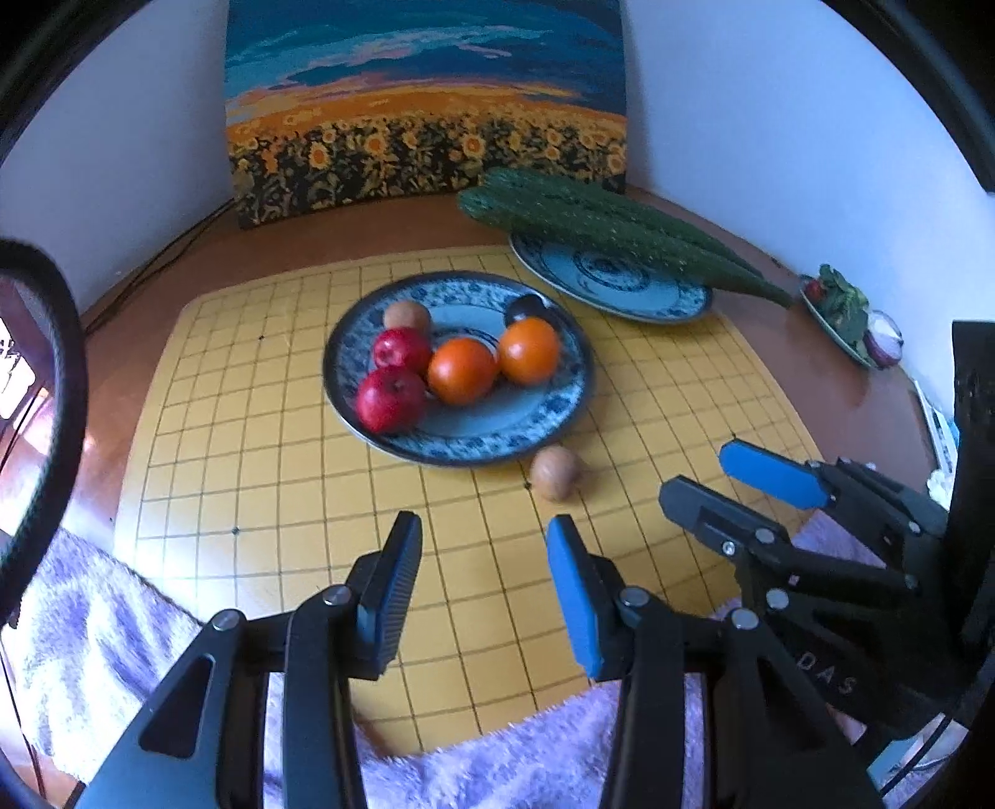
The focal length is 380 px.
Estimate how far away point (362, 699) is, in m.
0.11
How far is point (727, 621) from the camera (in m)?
0.06
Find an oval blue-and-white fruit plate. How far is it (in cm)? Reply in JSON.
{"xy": [513, 419], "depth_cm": 19.1}
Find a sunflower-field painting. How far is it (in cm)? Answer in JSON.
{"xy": [443, 122], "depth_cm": 32.2}
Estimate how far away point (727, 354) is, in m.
0.25
